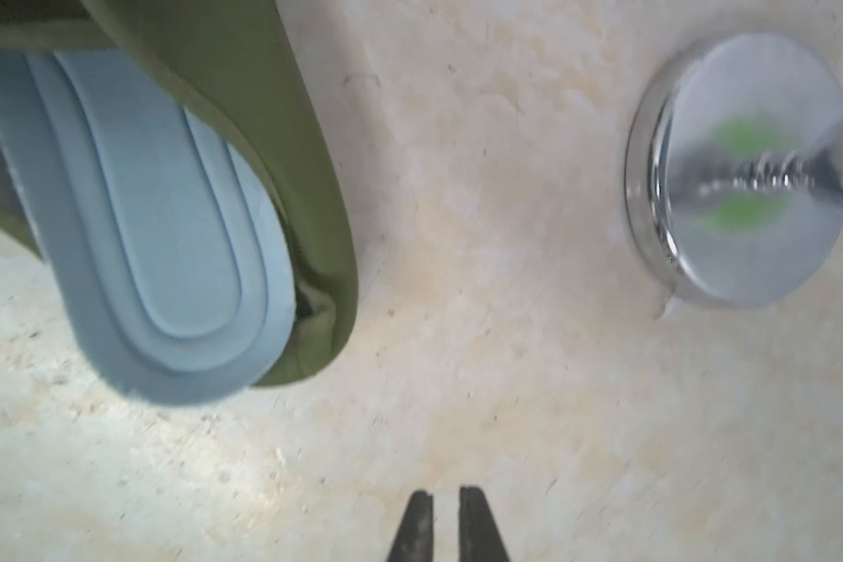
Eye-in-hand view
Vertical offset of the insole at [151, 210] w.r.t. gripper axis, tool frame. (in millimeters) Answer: Shift 29 mm up to line up.
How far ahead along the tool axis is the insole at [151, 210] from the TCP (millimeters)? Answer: Roughly 74 mm.
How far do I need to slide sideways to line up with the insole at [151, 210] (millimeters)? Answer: Maybe 100 mm to the left.
